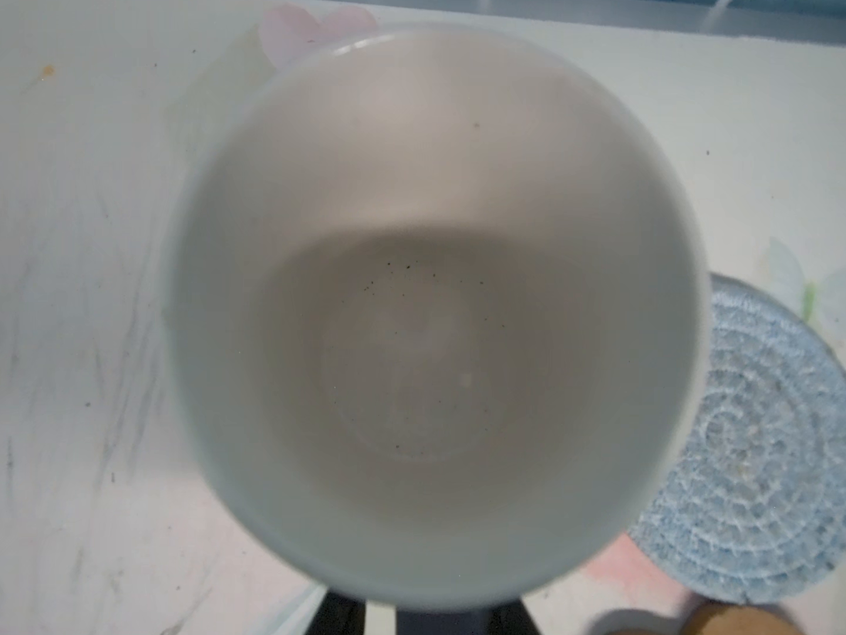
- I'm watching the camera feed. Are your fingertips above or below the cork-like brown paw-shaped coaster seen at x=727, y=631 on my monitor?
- Above.
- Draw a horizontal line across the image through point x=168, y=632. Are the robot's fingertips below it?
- No.
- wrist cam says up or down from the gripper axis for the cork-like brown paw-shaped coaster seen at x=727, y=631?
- Down.
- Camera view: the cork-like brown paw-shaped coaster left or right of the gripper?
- Right.
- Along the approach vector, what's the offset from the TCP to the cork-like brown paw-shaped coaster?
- ~1.9 cm.
